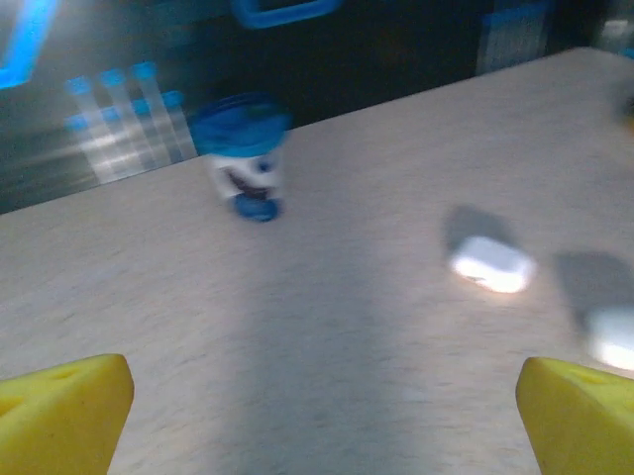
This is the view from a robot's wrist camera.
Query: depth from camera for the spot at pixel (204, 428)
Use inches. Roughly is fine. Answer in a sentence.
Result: Looking through the camera, the spot at pixel (204, 428) is about 10 in away.
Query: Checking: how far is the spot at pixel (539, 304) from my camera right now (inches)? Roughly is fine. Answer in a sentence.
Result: From the viewpoint of this photo, the spot at pixel (539, 304) is 12 in away.
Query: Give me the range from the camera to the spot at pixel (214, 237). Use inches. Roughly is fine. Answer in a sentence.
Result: The spot at pixel (214, 237) appears at a camera distance of 16 in.
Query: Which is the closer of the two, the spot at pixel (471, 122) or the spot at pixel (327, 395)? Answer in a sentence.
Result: In the comparison between the spot at pixel (471, 122) and the spot at pixel (327, 395), the closer to the camera is the spot at pixel (327, 395).
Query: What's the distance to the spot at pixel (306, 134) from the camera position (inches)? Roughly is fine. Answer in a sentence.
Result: The spot at pixel (306, 134) appears at a camera distance of 22 in.
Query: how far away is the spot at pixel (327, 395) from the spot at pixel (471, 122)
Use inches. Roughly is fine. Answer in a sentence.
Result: The vector from the spot at pixel (471, 122) to the spot at pixel (327, 395) has a length of 17 in.
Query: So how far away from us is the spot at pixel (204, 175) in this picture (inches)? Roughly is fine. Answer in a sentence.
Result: Seen from the camera, the spot at pixel (204, 175) lies at a depth of 20 in.
